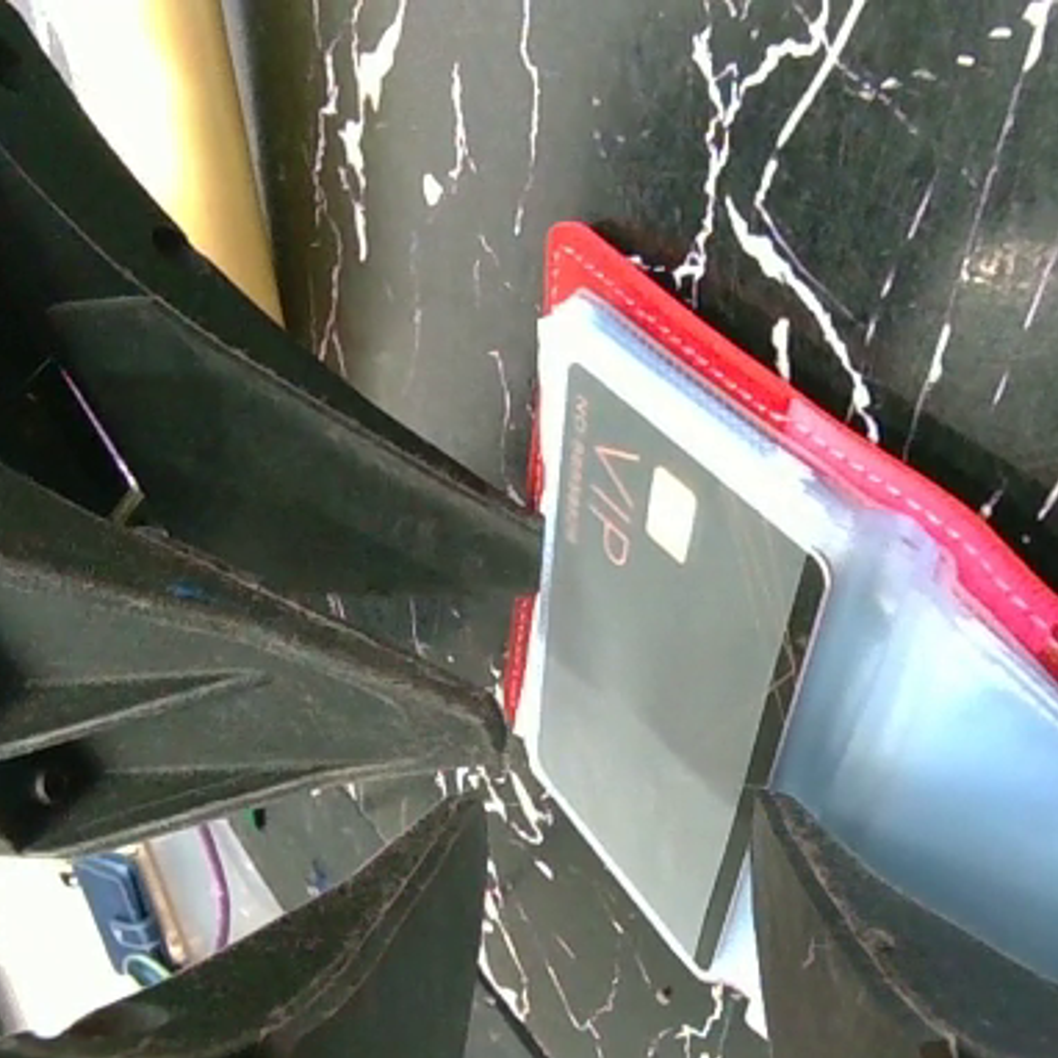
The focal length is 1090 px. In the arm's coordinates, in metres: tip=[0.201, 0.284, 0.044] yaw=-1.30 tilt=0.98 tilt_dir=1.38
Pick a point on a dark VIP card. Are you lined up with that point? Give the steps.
Dark VIP card: pixel (685, 607)
Where the gripper would land if it went straight down: (708, 780)
Gap right in the image ≈ -0.005 m
Gap up in the image ≈ 0.026 m
Image right, in the arm's axes = (cos(yaw), sin(yaw)) = (cos(-1.30), sin(-1.30)) = (0.267, -0.964)
Image up, in the arm's axes = (-sin(yaw), cos(yaw)) = (0.964, 0.267)
Move = gap right × image right + gap up × image up = -0.005 × (0.267, -0.964) + 0.026 × (0.964, 0.267) = (0.024, 0.012) m
New position = tip + move = (0.201, 0.284) + (0.024, 0.012) = (0.225, 0.296) m
Length of the move = √(0.024² + 0.012²) = 0.027 m
Lined up (within 0.02 m)? 0.027 ≥ 0.02, so no
